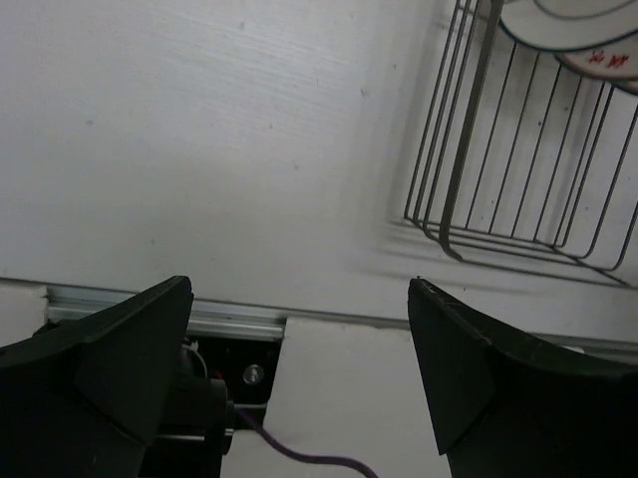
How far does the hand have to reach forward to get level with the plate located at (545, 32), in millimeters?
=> Approx. 259 millimeters.
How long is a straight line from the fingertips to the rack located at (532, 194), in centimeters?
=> Approx. 39.0 centimeters.
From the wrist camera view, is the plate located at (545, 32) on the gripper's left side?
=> Nope.
